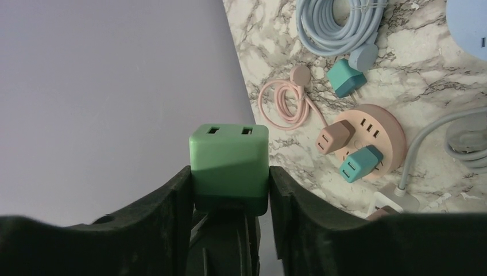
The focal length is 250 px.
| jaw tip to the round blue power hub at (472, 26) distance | 243 mm |
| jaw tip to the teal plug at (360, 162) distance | 231 mm |
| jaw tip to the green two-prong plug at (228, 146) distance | 32 mm |
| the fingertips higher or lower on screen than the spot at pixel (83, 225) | higher |
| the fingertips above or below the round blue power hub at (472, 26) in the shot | below |
